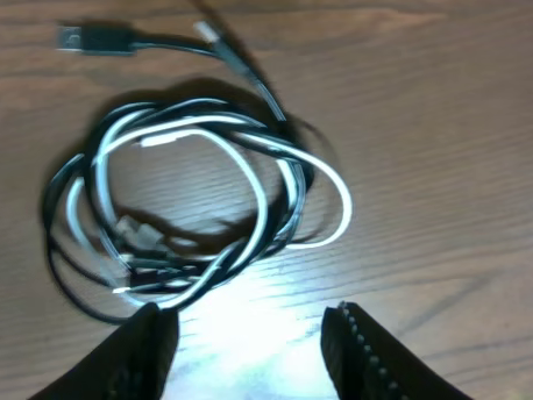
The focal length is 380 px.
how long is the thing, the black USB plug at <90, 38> Roughly 4.2 cm
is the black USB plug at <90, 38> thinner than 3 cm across Yep
